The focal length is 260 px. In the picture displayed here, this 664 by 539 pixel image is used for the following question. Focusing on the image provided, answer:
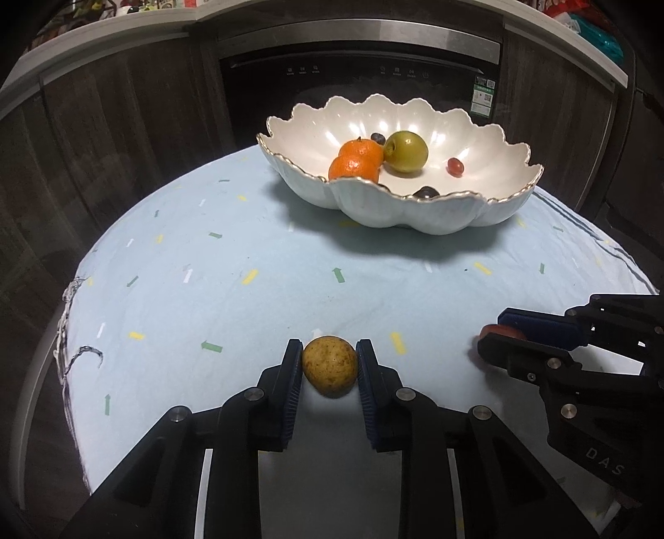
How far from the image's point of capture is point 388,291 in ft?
0.540

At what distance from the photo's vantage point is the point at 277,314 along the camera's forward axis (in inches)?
6.19

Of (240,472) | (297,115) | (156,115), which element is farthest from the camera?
(156,115)

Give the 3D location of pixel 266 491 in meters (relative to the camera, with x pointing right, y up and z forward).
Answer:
(-0.029, -0.101, 0.090)

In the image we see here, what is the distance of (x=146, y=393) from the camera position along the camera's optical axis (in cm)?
11.9

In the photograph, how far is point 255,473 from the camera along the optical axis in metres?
0.051

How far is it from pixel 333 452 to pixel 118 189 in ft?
1.587

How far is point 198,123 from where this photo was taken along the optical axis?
44.6cm

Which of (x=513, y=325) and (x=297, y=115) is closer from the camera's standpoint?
(x=513, y=325)

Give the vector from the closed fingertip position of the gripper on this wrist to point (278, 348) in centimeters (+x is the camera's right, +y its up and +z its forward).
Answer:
(-2.8, -0.3, 1.2)

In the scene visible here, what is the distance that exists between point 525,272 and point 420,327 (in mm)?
116

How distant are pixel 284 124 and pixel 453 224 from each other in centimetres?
21.5

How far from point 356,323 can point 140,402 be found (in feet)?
0.485

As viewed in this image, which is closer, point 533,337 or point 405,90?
point 533,337

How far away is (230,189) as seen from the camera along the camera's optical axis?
0.264 metres

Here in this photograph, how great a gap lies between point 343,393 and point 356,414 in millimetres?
13

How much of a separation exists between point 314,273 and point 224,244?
0.284ft

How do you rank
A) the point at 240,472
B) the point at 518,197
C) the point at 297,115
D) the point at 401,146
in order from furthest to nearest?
the point at 297,115 > the point at 401,146 > the point at 518,197 > the point at 240,472

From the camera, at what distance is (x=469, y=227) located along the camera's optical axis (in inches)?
7.94

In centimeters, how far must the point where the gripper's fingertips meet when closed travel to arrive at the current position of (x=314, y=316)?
3.0

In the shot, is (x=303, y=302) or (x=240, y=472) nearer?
(x=240, y=472)

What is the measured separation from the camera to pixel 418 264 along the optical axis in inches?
6.97

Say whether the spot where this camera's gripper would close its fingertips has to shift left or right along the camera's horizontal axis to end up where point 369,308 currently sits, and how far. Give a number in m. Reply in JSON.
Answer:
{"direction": "right", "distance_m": 0.027}

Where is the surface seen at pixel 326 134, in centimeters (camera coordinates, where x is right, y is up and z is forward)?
(0.0, 18.8, 28.3)

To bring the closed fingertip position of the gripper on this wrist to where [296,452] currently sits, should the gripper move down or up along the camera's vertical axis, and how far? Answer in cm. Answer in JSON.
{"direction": "down", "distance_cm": 4.9}

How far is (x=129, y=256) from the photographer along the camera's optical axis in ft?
0.663

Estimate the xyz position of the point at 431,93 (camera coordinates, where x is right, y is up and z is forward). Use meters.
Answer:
(0.202, 0.364, 0.358)
